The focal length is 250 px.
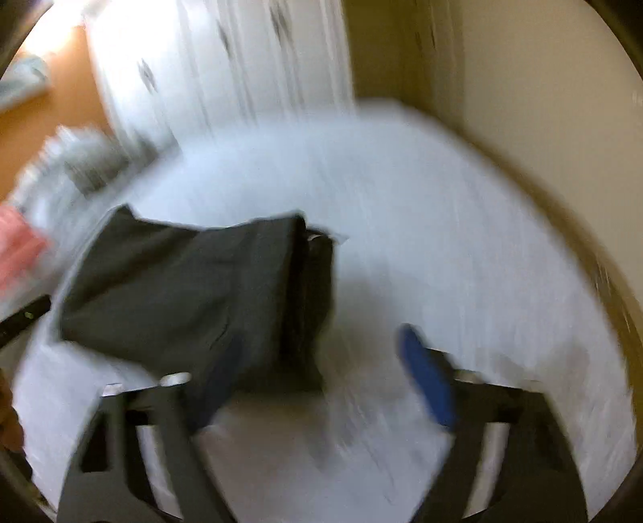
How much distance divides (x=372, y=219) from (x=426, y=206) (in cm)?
12.0

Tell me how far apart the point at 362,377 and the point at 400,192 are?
0.405m

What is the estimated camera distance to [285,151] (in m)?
0.890

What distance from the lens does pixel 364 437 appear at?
0.189 meters

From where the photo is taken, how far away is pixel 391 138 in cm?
83.8

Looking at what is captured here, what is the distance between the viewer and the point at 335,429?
20.0 centimetres

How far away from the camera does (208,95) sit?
151.2 centimetres

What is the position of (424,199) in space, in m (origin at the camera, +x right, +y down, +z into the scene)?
(0.217, -0.130, 0.472)

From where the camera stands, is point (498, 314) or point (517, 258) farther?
point (517, 258)

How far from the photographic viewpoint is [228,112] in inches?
64.41

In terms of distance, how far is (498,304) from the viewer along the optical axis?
26.2 centimetres

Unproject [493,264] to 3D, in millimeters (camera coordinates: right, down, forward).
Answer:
(266, 3, 313)

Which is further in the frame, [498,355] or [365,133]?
[365,133]

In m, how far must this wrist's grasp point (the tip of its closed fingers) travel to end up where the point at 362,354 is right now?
0.152

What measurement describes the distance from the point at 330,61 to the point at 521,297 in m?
1.903

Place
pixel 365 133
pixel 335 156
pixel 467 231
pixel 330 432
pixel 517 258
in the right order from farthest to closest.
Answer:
pixel 365 133, pixel 335 156, pixel 467 231, pixel 517 258, pixel 330 432

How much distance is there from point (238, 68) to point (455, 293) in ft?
6.675

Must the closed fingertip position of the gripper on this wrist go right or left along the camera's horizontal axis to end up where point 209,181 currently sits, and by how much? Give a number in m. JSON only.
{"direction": "left", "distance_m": 0.405}

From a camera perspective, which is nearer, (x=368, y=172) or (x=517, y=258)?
(x=517, y=258)

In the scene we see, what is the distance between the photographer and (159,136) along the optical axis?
1693mm

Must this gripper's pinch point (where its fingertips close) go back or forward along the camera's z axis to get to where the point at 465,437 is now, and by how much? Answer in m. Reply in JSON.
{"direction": "back", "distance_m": 0.081}

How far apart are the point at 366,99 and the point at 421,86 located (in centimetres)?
86.4

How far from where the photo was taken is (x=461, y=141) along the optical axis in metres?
2.148

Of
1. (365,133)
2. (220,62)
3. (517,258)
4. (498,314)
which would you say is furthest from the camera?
(220,62)

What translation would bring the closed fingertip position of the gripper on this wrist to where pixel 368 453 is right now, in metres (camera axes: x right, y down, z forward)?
(0.043, 0.139, 0.046)

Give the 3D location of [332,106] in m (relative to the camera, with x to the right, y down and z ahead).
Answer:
(0.097, -1.194, 1.635)

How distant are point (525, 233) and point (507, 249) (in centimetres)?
8.4
